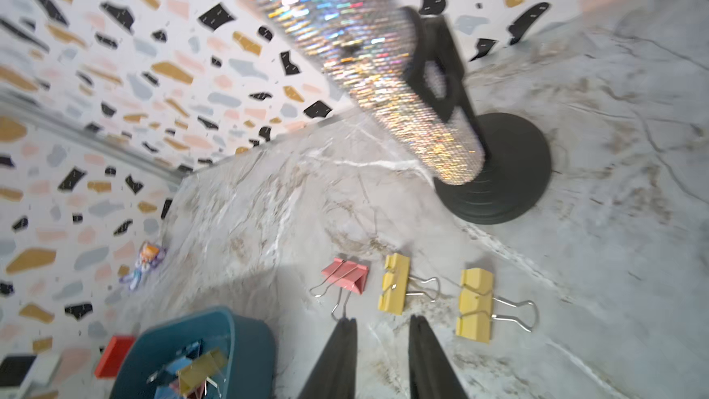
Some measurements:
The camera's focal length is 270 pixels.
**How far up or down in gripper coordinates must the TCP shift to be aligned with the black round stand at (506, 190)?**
3.3 cm down

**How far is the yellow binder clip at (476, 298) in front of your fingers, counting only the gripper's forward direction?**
9.0 cm

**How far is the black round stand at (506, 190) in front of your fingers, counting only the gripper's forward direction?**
15.0 cm

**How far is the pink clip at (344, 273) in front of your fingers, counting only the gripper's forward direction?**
16.1 cm

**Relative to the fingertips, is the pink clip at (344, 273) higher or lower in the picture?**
higher

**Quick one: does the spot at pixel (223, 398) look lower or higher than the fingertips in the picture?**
lower

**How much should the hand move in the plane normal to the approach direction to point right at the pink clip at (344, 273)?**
4.5 cm to the left / 13.7 cm down

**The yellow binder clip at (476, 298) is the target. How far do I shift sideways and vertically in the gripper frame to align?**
7.3 cm to the right / 9.1 cm down

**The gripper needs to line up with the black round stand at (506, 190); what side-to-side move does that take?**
10.8 cm to the right

